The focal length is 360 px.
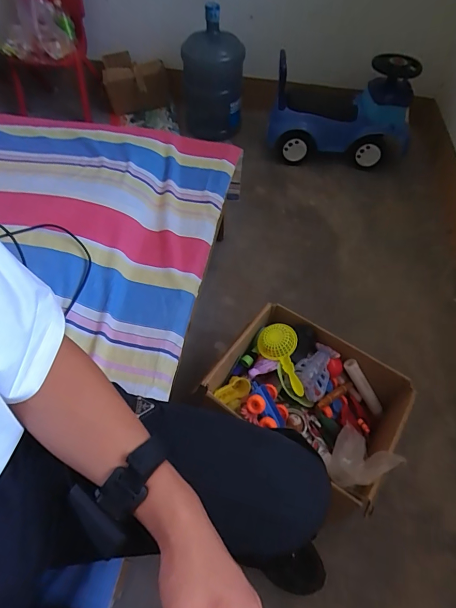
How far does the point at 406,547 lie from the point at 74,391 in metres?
0.797

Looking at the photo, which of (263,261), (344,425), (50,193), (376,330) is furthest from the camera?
(263,261)

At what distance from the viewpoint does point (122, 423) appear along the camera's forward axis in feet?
1.132

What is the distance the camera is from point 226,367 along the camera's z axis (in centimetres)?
76.3

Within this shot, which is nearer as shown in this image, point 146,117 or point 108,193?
point 108,193

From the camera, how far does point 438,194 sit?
1.318m

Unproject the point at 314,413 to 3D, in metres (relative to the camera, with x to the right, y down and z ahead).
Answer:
(0.173, 0.220, 0.737)

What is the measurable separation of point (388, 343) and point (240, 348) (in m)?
0.557

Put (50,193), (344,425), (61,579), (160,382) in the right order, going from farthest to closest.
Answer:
(50,193)
(344,425)
(160,382)
(61,579)

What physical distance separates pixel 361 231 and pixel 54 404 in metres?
1.230

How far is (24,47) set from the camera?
1.391m

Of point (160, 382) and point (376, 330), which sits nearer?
point (160, 382)

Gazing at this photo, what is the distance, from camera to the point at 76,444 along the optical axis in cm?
33.6

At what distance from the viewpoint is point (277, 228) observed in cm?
132.8

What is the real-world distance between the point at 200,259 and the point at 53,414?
0.504m

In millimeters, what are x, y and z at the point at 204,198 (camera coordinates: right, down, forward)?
(-58, -260, 893)

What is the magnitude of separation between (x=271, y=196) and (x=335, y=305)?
50.8 cm

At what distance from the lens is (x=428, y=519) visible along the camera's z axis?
0.791m

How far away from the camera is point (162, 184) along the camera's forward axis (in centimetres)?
89.6

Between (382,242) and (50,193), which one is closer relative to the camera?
(50,193)

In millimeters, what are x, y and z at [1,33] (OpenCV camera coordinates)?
(-878, -1047, 1393)

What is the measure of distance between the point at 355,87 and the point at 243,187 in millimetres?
672

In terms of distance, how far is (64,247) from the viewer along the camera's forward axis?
0.723 m
